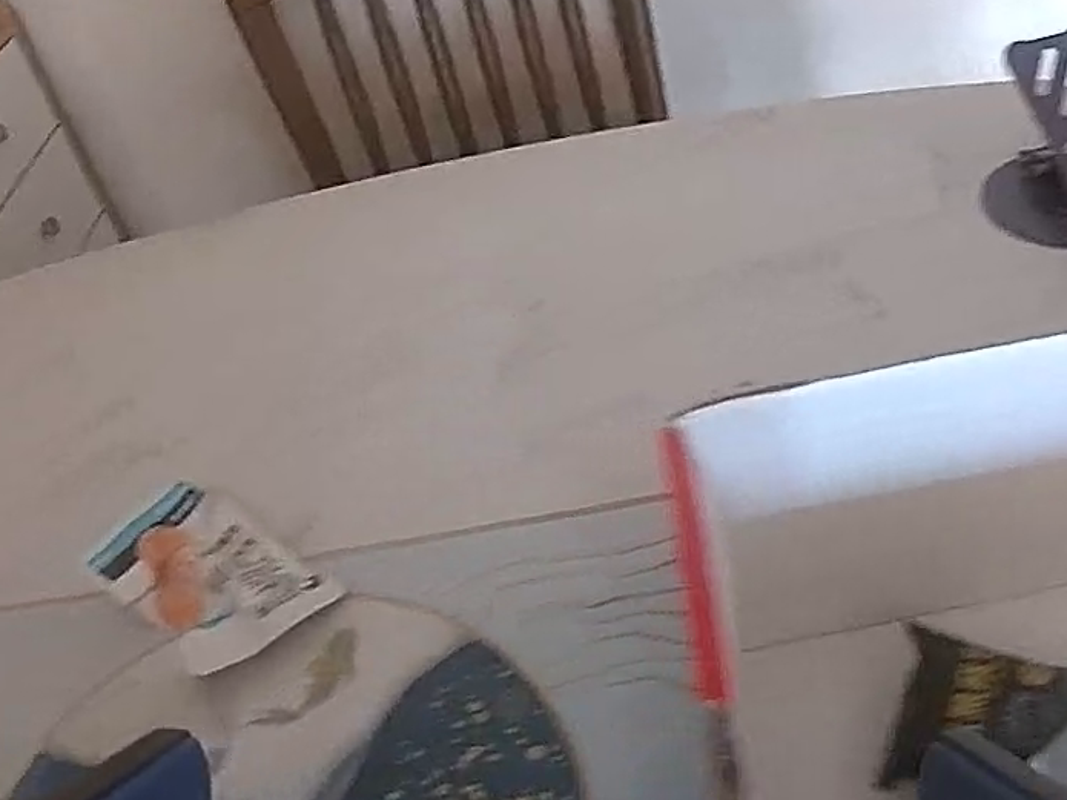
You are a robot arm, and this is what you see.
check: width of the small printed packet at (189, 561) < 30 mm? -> no
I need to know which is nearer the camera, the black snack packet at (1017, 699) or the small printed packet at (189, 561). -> the black snack packet
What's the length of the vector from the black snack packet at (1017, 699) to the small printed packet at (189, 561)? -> around 32.5 cm
